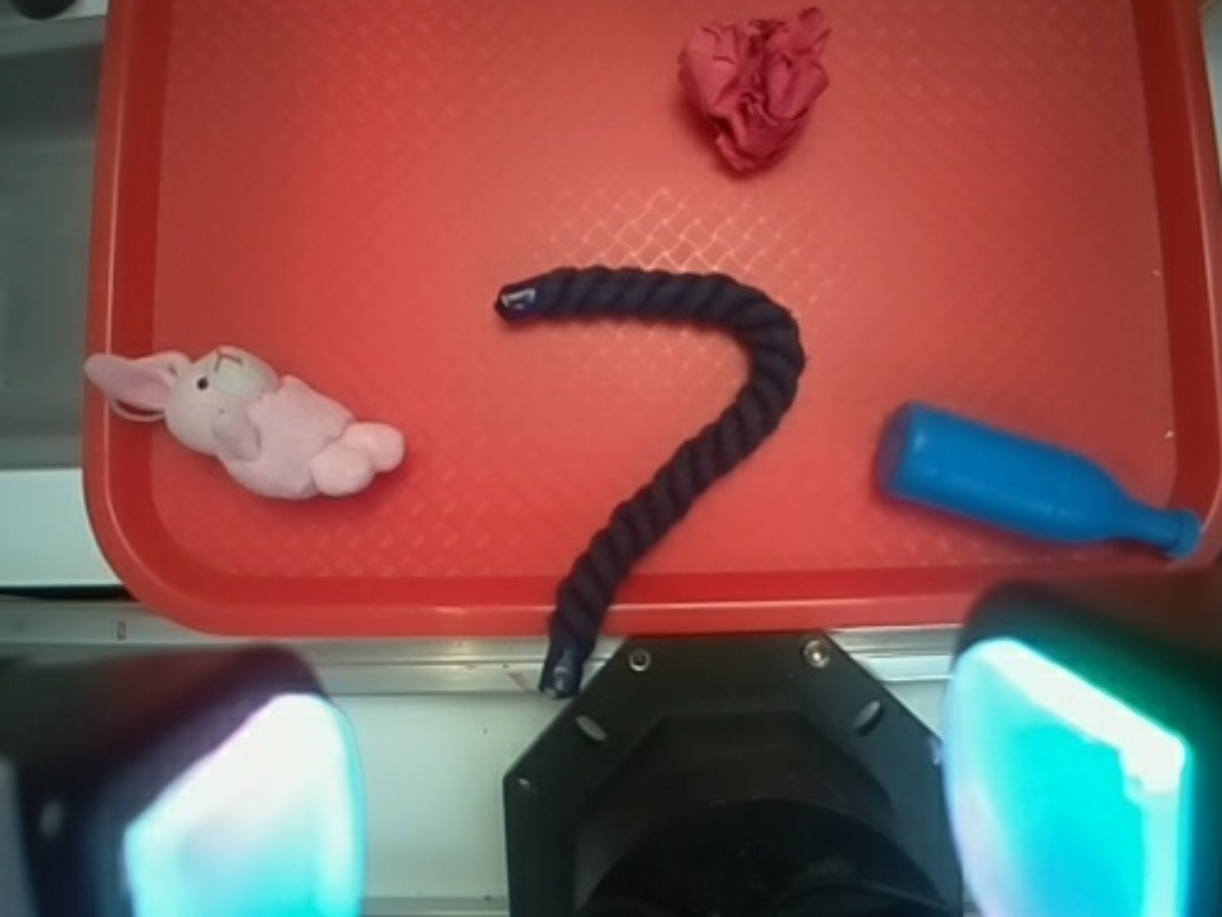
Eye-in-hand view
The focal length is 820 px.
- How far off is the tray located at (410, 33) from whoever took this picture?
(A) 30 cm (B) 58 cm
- (A) 30 cm
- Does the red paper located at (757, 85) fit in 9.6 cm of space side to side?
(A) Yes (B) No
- (A) Yes
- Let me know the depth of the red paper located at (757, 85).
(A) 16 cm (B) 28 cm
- (B) 28 cm
